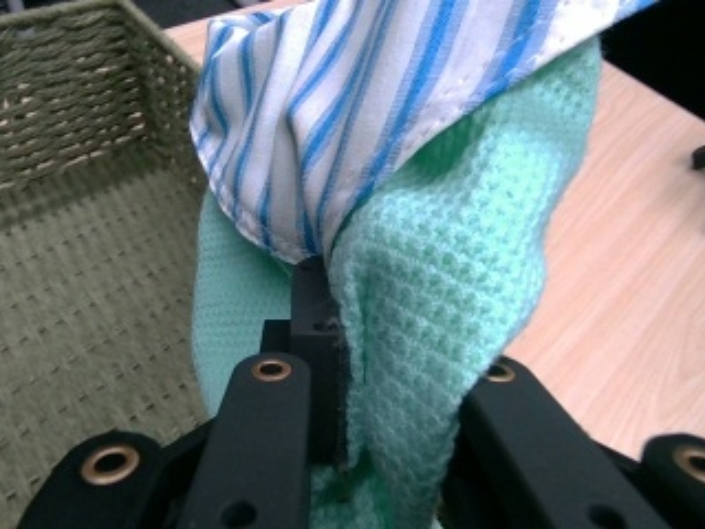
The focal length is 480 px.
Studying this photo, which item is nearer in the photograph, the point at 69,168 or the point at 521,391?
the point at 521,391

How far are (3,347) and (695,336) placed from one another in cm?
48.2

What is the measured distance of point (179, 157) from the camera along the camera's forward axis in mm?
335

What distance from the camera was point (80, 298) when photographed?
0.281m

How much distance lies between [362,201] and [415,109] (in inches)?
0.70

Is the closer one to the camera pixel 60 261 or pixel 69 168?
pixel 60 261

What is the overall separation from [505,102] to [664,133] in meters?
0.592

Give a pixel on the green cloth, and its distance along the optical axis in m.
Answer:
(439, 298), 0.074 m

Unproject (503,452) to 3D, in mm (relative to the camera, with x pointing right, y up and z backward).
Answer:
(18, -23, -59)

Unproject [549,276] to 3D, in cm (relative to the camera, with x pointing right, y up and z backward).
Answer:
(15.4, -1.0, -39.0)

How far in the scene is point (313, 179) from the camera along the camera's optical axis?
9.6cm

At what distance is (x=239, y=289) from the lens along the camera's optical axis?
15.3 centimetres

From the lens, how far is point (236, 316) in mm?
149

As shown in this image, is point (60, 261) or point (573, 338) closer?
point (60, 261)

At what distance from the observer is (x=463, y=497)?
70 mm

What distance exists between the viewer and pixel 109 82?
1.014 ft

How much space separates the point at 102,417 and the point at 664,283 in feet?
1.417

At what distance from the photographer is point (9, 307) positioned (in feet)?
0.878
